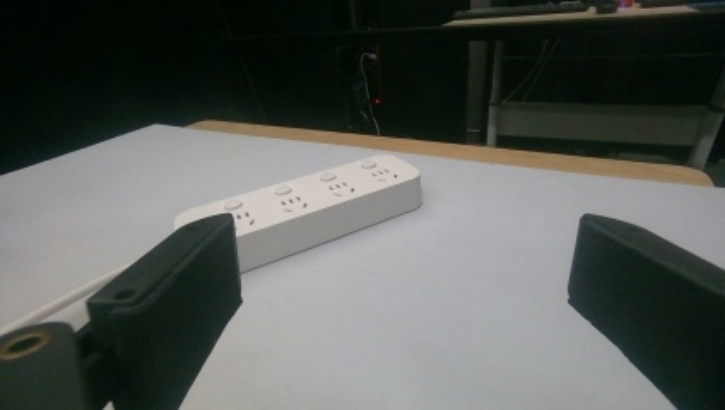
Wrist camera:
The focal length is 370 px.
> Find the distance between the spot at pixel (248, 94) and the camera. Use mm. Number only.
1658
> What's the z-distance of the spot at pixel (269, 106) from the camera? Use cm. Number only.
178.5
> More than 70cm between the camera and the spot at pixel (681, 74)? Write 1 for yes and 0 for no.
1
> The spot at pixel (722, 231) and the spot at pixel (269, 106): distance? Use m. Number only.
1.741
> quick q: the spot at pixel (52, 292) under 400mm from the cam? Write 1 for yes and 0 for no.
1
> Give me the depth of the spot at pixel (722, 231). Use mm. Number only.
275
